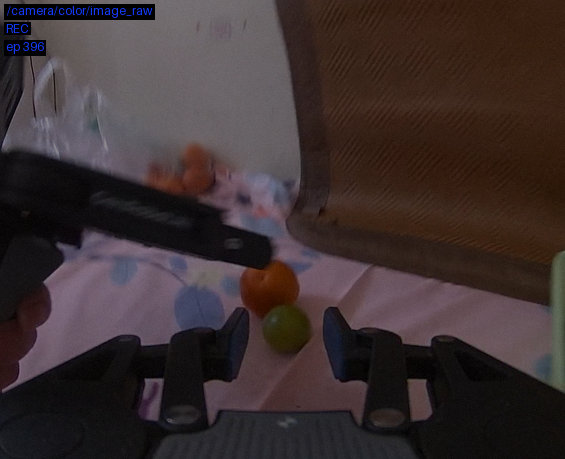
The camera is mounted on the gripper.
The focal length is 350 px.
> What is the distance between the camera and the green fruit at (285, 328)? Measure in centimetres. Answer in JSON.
{"value_cm": 19.5}
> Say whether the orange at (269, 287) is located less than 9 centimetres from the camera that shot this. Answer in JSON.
{"value": false}
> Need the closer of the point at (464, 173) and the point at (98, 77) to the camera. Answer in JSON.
{"value": "point at (464, 173)"}
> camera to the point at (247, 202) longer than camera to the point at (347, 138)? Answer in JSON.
{"value": true}
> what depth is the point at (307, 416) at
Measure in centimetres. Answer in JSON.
{"value_cm": 5.4}
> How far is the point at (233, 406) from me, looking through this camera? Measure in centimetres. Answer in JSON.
{"value_cm": 16.6}
